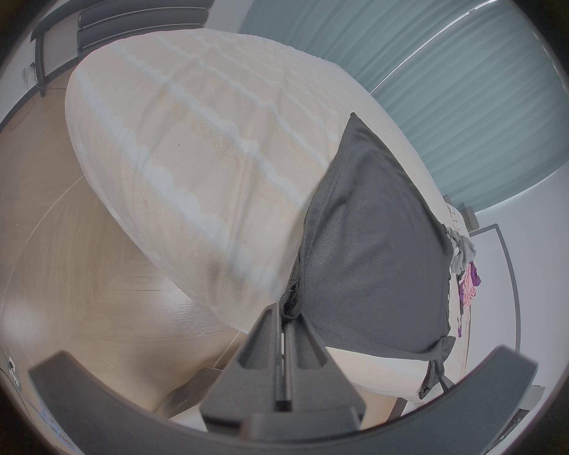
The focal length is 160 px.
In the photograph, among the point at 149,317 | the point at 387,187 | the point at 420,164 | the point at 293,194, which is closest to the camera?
the point at 293,194

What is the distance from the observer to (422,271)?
25.1 cm

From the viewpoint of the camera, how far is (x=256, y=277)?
4.39 inches

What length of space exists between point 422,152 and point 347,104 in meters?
1.455

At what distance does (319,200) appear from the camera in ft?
0.501

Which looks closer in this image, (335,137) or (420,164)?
(335,137)

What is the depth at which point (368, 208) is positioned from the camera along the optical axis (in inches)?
8.21

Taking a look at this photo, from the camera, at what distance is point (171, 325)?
36.6 centimetres

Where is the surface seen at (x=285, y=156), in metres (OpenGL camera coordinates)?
(0.001, 0.075, -0.159)

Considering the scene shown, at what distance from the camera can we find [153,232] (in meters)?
0.100

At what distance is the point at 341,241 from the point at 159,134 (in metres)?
0.197

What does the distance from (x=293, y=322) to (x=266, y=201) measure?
0.092m

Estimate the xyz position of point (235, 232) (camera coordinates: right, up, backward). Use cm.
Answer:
(-3.5, -0.4, -11.1)

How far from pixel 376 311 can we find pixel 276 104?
0.961ft

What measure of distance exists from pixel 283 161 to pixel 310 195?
0.044 meters

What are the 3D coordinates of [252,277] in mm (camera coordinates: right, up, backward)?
(-23, -36, -111)

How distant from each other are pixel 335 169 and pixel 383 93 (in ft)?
5.252

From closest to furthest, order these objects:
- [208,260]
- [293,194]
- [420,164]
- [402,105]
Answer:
[208,260], [293,194], [420,164], [402,105]

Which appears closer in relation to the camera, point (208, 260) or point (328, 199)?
point (208, 260)

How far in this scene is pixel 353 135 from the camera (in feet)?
0.847

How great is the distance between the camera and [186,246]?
10.2cm

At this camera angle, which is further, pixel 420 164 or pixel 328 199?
pixel 420 164

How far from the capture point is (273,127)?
164 mm
